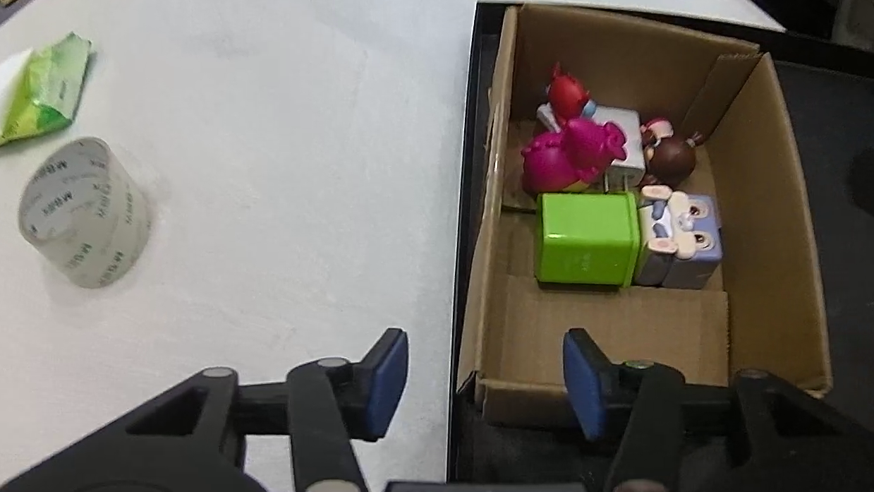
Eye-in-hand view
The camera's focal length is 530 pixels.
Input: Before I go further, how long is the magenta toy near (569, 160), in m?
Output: around 0.061 meters
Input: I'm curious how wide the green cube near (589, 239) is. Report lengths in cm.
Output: around 5.2 centimeters
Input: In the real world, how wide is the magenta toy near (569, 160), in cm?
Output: around 3.2 centimeters
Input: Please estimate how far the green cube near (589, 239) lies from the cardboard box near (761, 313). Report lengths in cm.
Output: around 10.1 centimeters
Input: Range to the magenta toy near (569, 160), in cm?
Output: around 27.7 centimeters
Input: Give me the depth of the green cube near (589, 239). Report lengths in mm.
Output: around 257 millimeters
